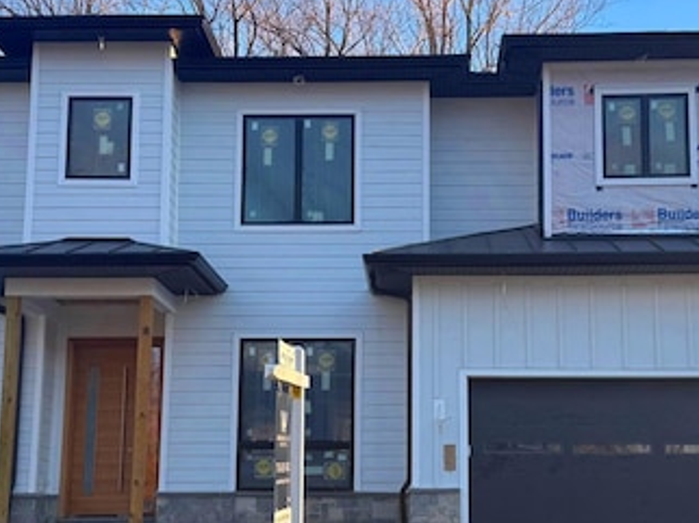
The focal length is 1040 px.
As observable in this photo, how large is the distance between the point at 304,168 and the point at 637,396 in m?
5.35

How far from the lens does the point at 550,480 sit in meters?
12.0

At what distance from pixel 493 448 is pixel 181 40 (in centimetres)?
675

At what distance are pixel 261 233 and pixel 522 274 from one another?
371 centimetres

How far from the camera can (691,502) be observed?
11824 mm

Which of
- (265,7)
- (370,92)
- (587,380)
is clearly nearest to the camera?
(587,380)

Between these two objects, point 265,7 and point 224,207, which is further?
point 265,7

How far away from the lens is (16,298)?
12598 mm

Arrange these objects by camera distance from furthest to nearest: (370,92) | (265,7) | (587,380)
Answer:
(265,7) > (370,92) > (587,380)

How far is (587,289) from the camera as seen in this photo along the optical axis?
12.3 meters

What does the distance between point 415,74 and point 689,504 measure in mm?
6588

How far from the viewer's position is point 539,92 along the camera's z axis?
14203 millimetres

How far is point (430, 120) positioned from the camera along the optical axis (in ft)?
48.5

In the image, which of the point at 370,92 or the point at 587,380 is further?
the point at 370,92

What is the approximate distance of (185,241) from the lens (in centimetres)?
1401

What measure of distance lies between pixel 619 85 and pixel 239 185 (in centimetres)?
524

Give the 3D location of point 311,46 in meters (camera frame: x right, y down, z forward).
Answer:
(-0.84, -4.73, 23.28)

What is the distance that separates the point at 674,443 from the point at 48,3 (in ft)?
58.2

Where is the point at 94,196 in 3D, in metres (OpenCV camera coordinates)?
(-3.35, -0.85, 13.74)

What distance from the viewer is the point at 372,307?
13816 millimetres

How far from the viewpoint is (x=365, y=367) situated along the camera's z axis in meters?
13.6

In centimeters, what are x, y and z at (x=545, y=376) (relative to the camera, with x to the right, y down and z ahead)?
(230, 135, 1213)

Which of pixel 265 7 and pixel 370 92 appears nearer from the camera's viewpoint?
pixel 370 92
